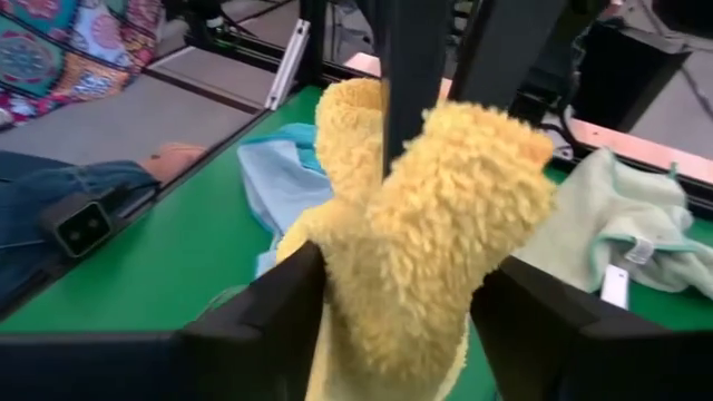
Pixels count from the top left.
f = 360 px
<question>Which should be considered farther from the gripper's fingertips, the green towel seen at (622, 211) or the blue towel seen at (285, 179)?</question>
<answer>green towel</answer>
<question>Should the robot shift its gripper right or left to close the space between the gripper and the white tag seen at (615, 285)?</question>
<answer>right</answer>
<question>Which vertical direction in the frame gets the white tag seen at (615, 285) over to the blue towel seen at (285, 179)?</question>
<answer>up</answer>
